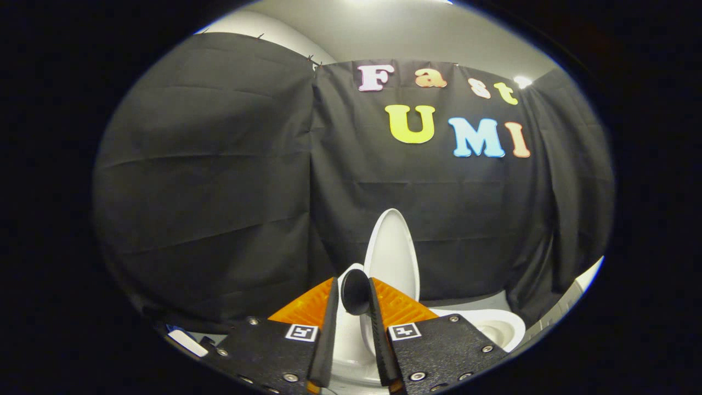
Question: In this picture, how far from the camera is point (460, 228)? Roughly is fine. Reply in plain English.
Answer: 0.97 m or so.

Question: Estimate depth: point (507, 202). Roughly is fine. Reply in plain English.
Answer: I'd say 0.88 m.

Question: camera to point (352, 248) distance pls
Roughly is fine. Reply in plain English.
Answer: It's about 1.11 m away.

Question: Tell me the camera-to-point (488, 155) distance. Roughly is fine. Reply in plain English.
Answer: About 0.91 m from the camera.

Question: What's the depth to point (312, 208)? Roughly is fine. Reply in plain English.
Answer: It's 1.11 m away.

